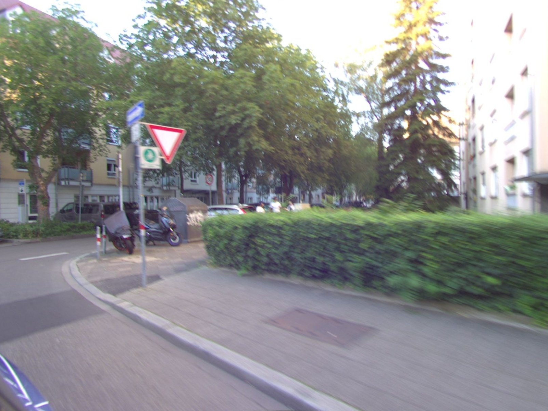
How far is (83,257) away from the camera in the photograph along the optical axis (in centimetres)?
1119

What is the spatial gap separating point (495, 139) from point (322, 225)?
1517cm

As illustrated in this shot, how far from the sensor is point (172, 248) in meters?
12.3

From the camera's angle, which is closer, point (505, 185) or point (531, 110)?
point (531, 110)

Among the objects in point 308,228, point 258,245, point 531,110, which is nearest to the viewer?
point 308,228

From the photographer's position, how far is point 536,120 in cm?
1050

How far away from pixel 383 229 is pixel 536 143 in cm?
902

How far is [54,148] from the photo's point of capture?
21.8m

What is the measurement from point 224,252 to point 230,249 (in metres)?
0.27

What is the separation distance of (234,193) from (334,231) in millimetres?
41947

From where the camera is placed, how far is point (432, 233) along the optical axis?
14.1 feet

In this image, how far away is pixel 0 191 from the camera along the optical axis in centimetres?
2230

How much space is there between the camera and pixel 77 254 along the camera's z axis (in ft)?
39.0

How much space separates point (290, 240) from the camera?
6061mm

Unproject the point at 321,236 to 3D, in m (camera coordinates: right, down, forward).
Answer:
(0.79, 0.49, 5.61)

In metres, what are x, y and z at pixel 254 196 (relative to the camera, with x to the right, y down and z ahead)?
(-2.96, -1.44, 53.98)

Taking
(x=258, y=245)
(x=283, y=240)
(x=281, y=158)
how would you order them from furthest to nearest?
1. (x=281, y=158)
2. (x=258, y=245)
3. (x=283, y=240)

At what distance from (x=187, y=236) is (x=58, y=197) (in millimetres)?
17617

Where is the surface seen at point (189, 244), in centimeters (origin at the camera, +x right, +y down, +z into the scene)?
(-326, 149, 1338)

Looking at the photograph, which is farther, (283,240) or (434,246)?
(283,240)

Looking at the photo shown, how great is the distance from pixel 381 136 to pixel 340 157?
10.1 ft

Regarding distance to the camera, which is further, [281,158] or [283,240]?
[281,158]

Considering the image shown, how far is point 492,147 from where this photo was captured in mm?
17595
